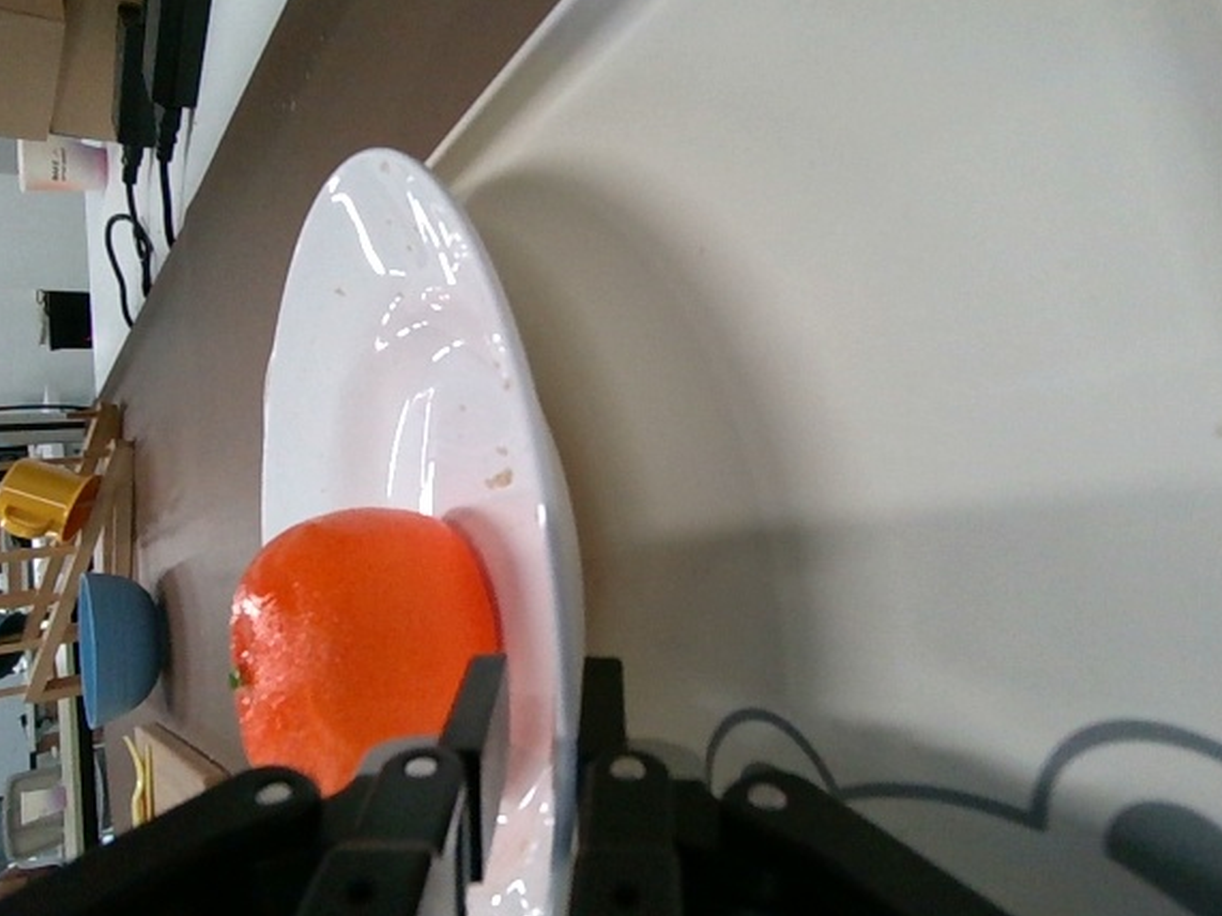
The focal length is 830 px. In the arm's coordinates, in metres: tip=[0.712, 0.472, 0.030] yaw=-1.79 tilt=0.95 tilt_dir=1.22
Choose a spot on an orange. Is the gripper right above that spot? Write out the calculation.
Orange: pixel (360, 638)
Where the gripper would land: (651, 680)
Offset right in the image ≈ -0.041 m
Offset up in the image ≈ 0.009 m
Image right, in the arm's axes = (cos(yaw), sin(yaw)) = (cos(-1.79), sin(-1.79)) = (-0.217, -0.976)
Image up, in the arm's axes = (-sin(yaw), cos(yaw)) = (0.976, -0.217)
Move = offset right × image right + offset up × image up = -0.041 × (-0.217, -0.976) + 0.009 × (0.976, -0.217) = (0.018, 0.038) m
New position = tip + move = (0.712, 0.472) + (0.018, 0.038) = (0.730, 0.510) m
Distance to move = √(0.018² + 0.038²) = 0.042 m
Lined up (within 0.02 m)? 0.042 ≥ 0.02, so no
